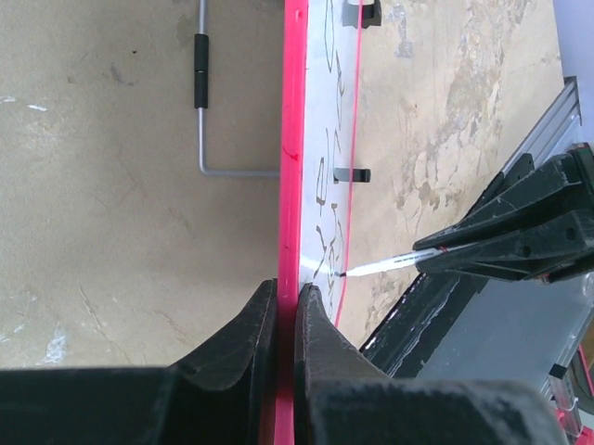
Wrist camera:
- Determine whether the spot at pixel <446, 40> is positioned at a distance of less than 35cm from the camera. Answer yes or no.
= No.
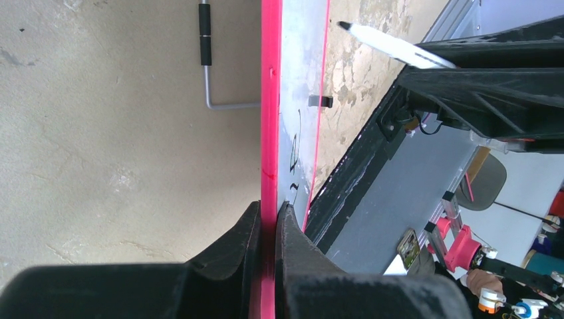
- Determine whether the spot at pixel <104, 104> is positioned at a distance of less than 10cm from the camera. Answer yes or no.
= No.
